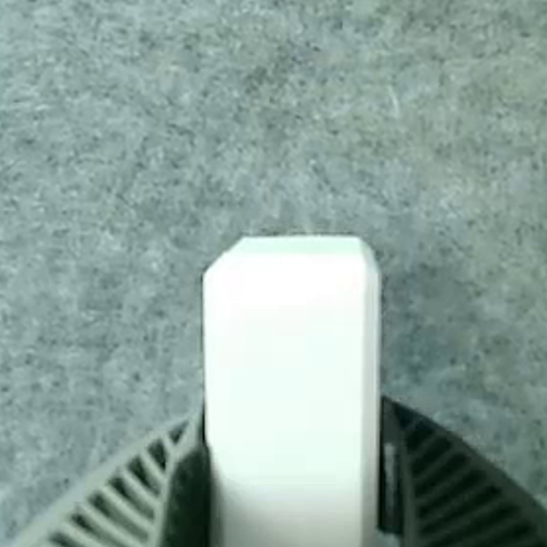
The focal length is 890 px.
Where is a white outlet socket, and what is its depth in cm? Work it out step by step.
Pixel: (292, 394)
Edge pixels: (209, 451), (378, 451)
Size in pixels = 378 - 209 = 169 px
Physical size ≈ 2.2 cm
Distance = focal length · physical size / size in pixels = 890 · 2.2 / 169 = 11.6 cm
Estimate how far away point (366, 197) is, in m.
0.184
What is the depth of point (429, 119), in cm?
19.0
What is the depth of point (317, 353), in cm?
11.2
